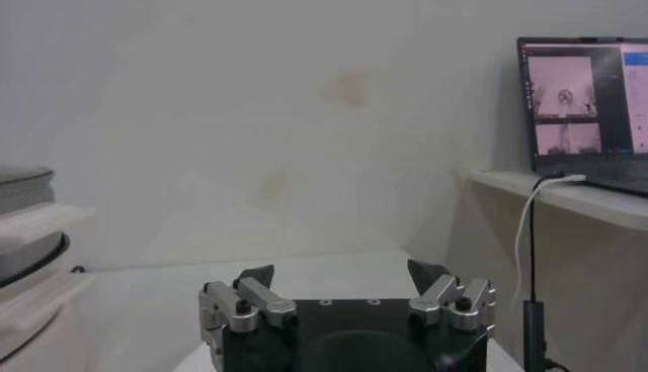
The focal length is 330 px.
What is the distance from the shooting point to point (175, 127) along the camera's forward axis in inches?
23.37

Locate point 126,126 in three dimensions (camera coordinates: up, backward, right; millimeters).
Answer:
(115, -581, -352)

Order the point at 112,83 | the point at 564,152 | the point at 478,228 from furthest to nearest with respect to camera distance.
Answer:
1. the point at 478,228
2. the point at 564,152
3. the point at 112,83

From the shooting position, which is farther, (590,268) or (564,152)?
(590,268)

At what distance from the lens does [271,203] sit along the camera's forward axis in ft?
2.116

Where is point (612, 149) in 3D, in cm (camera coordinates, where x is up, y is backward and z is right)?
(8.6, -65.8, 56.9)

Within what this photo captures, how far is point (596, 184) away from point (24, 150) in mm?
921

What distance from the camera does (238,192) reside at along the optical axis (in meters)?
0.631

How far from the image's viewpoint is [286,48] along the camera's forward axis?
59.7 cm

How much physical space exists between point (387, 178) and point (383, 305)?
526mm

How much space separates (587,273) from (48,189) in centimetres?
100.6

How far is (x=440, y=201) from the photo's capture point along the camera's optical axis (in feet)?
2.305

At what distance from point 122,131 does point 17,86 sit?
6.65 inches

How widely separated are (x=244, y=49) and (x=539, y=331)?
65.3 cm

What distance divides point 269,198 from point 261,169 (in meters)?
0.058

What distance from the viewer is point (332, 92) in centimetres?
62.5

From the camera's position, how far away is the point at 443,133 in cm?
67.7

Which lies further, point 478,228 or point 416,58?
point 478,228

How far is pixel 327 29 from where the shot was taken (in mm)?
603

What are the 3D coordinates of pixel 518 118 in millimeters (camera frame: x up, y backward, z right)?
(156, -700, 406)

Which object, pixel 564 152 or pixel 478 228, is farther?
pixel 478 228

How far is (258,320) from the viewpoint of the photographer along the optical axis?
0.148 meters

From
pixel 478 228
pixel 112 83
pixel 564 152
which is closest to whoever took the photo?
pixel 112 83
